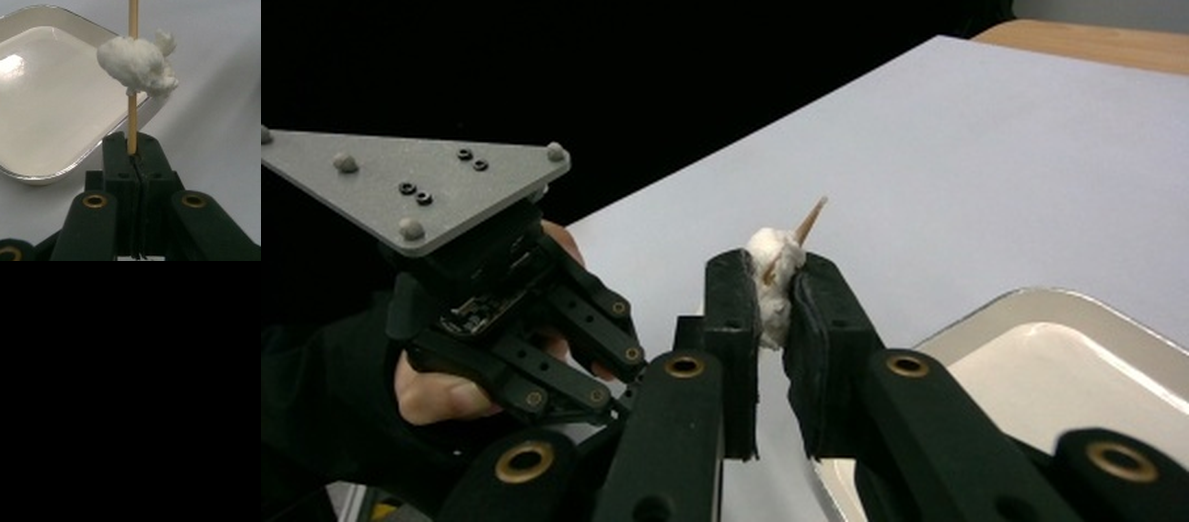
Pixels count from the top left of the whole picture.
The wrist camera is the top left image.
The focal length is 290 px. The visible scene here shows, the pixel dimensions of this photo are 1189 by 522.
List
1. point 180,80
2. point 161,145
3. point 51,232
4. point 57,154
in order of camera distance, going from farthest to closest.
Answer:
point 180,80
point 161,145
point 57,154
point 51,232

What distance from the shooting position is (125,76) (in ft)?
0.31

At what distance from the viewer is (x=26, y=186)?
0.16 metres

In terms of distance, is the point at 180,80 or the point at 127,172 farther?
the point at 180,80

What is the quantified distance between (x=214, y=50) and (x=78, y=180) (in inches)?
7.73

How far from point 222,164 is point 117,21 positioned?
0.613ft

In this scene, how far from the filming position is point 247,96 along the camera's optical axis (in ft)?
0.81

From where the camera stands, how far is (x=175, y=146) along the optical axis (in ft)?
0.65

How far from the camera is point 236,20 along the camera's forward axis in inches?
13.30

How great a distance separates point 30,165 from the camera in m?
0.17

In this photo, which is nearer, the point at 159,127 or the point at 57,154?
the point at 57,154

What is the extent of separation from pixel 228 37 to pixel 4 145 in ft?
0.82

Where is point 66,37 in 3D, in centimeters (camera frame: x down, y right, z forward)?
(-8.6, -6.0, 26.0)

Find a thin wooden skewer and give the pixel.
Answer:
(133, 113)

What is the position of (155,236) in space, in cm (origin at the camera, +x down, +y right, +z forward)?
(2.9, 0.7, 7.9)

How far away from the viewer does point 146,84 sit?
95 mm

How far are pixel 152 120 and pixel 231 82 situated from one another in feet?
0.30

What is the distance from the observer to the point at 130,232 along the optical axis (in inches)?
3.13
